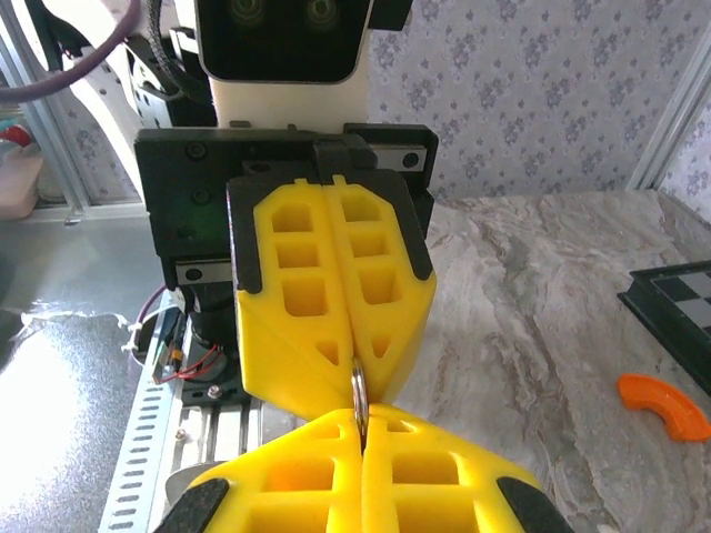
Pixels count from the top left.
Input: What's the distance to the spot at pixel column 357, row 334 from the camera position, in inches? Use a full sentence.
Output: Measured from the camera, the spot at pixel column 357, row 334 is 4 in away.
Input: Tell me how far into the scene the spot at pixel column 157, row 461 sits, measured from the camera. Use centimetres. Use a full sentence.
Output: The spot at pixel column 157, row 461 appears at a camera distance of 40 cm.
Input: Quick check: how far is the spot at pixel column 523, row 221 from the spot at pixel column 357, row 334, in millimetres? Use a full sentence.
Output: Going straight from the spot at pixel column 523, row 221 to the spot at pixel column 357, row 334 covers 670 mm.
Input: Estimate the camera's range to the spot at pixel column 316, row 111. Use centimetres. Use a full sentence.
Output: The spot at pixel column 316, row 111 has a depth from the camera of 15 cm.
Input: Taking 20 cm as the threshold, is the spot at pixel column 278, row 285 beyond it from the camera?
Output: no
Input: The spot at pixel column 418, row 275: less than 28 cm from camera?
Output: yes
